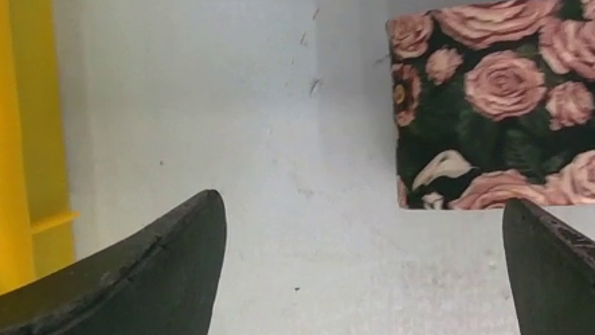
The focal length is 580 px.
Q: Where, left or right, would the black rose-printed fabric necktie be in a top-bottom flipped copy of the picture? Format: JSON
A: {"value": "right"}
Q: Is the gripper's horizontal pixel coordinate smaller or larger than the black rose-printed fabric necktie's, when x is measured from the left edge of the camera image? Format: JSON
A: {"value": "smaller"}
